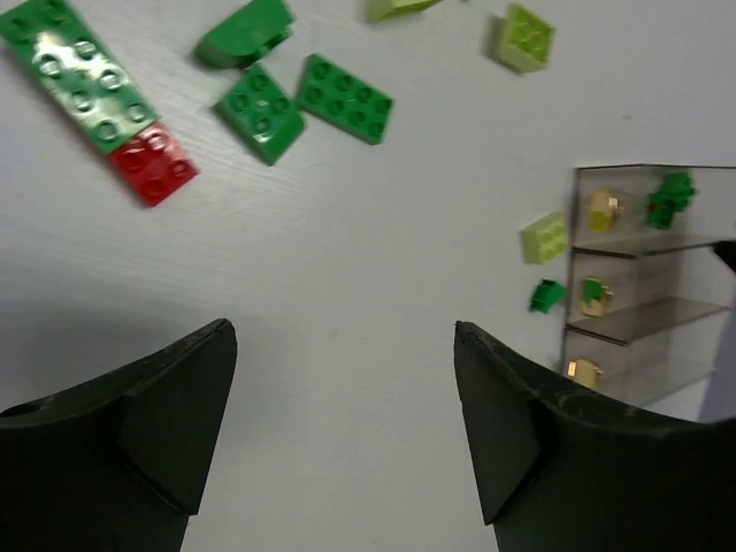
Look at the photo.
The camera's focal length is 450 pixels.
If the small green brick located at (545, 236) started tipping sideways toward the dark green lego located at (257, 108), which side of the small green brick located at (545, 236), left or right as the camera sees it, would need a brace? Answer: left
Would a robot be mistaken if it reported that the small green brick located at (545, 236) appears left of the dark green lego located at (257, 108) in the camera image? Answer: yes
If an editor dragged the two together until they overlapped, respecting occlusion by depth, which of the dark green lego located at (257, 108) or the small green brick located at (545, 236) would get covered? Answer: the small green brick
